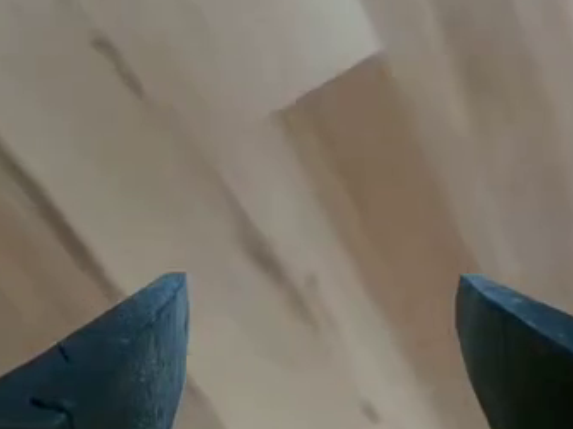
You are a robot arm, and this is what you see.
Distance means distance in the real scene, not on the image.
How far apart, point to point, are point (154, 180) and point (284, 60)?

4 cm

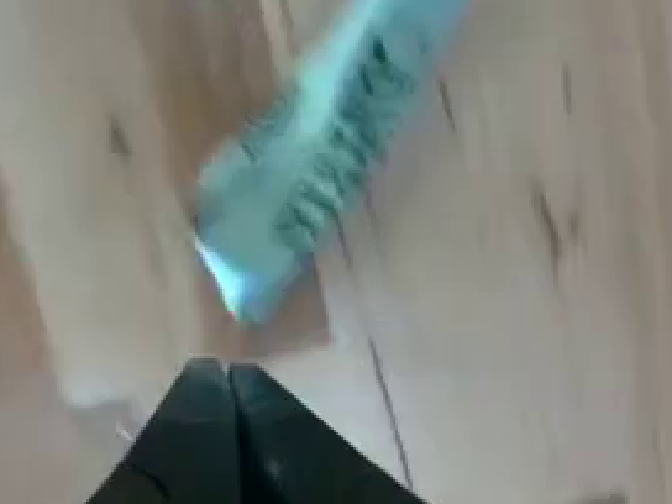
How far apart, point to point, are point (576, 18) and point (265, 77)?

5 cm

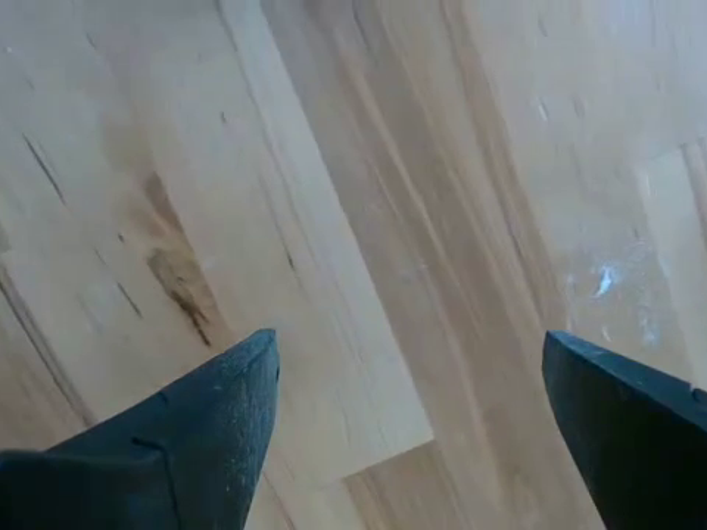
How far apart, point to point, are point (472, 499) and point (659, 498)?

9 cm

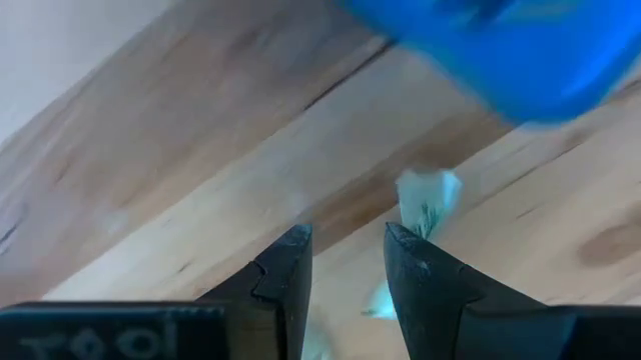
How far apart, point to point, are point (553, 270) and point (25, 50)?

18 cm

